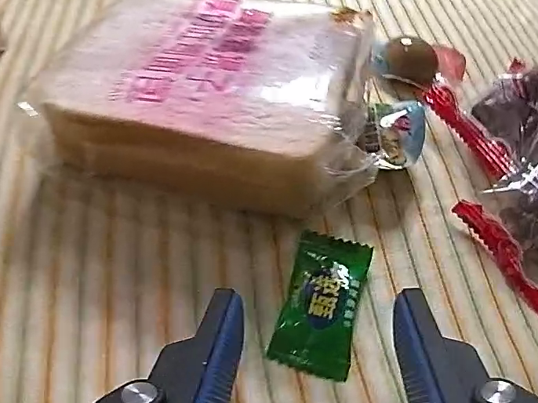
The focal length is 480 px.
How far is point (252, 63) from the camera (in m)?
0.160
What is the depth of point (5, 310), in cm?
12.5
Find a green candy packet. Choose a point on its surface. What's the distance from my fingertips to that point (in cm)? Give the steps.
Where the fingertips would meet: at (317, 302), depth ~ 13.1 cm
Green candy packet: at (312, 337), depth ~ 14.1 cm
Ahead = object depth - fingertip depth = 14.1 - 13.1 = 1.0 cm
Right of the fingertips ~ -0.2 cm
Down from the fingertips ~ 1.4 cm
Total distance = sqrt(ahead**2 + right**2 + down**2) = sqrt(1.0**2 + (-0.2)**2 + 1.4**2) = 1.7 cm
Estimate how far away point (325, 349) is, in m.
0.140
